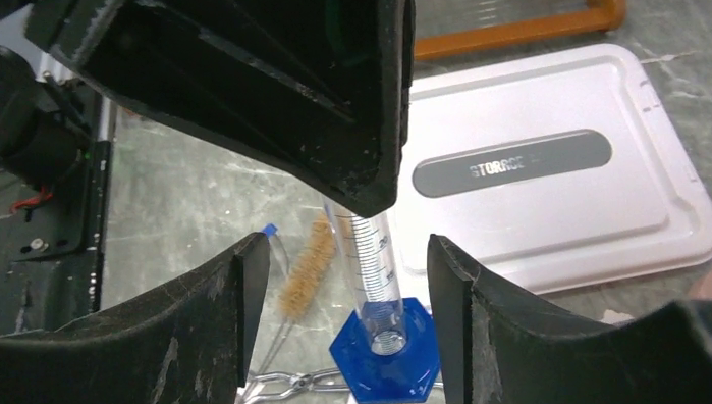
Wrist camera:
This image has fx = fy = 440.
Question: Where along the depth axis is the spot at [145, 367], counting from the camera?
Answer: around 0.067m

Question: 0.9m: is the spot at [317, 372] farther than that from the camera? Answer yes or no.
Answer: no

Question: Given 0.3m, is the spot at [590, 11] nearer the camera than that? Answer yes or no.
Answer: no

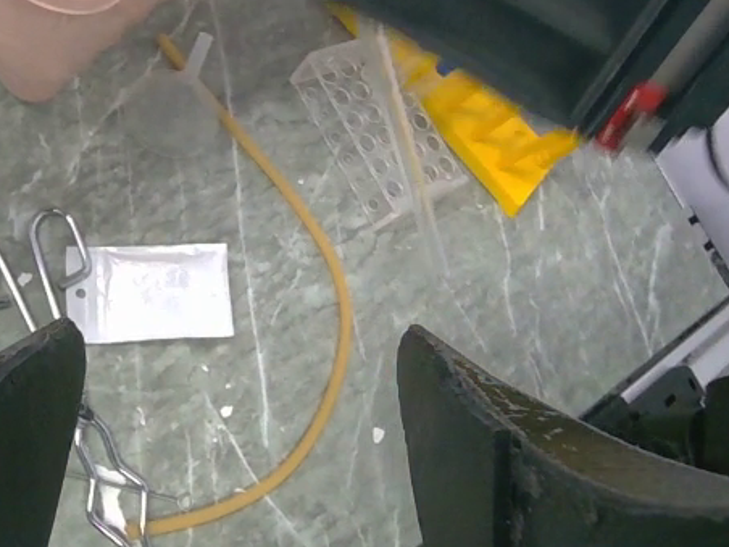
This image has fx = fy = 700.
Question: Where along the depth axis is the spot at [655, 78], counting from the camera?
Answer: around 0.171m

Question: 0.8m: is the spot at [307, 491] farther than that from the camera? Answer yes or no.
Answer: no

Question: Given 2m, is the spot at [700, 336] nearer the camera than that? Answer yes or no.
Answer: yes

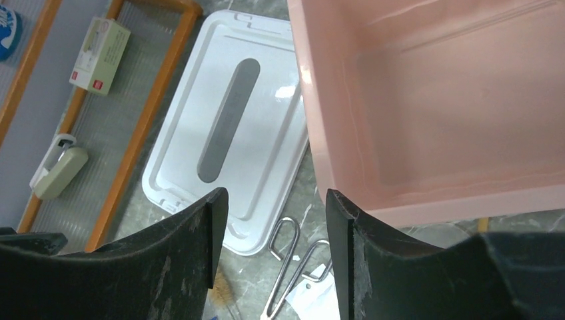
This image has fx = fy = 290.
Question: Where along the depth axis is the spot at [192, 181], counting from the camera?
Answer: around 0.382m

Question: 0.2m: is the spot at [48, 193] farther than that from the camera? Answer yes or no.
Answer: yes

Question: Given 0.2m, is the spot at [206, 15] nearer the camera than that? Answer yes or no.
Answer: no

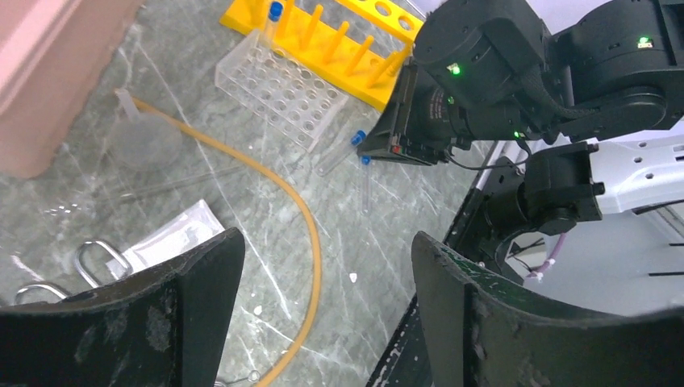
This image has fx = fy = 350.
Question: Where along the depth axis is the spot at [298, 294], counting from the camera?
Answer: around 0.353m

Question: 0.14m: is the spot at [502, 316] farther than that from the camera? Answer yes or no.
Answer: no

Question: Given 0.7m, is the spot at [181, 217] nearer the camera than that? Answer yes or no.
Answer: yes

